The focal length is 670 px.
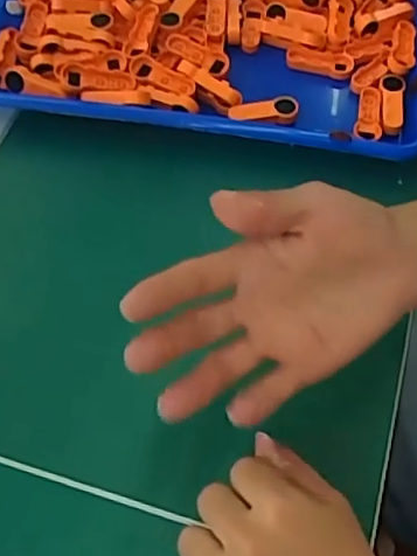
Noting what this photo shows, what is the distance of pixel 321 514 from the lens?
1.023ft

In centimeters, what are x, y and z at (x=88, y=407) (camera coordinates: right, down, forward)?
(-6.6, 7.1, 38.7)

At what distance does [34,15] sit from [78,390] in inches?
11.06

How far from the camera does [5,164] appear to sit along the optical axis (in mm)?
441

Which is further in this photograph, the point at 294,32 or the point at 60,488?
the point at 294,32

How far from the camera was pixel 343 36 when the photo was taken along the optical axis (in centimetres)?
48.8

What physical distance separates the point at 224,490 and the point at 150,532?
0.048 meters

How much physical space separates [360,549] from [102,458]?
0.141 m

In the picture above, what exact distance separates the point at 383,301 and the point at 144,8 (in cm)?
30.1

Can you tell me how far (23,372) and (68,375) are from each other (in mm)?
25

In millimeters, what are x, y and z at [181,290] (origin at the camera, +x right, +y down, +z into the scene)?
(-11, 5, 294)

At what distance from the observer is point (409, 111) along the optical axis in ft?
1.494

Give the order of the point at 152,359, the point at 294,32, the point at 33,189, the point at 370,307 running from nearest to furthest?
the point at 152,359 < the point at 370,307 < the point at 33,189 < the point at 294,32

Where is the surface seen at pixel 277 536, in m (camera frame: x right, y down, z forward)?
(0.030, 0.111, 0.300)

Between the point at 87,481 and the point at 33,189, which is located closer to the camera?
the point at 87,481

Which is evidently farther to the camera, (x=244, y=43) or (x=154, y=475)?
(x=244, y=43)

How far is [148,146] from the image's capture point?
0.445 m

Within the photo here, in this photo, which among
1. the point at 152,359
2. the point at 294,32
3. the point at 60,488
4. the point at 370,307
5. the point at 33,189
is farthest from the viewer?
the point at 294,32

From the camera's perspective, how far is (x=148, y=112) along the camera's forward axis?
0.439 meters

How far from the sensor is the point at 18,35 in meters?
0.475

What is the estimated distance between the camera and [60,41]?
466 mm

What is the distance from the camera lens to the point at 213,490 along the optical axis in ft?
1.101

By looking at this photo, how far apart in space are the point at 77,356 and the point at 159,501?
0.316 feet
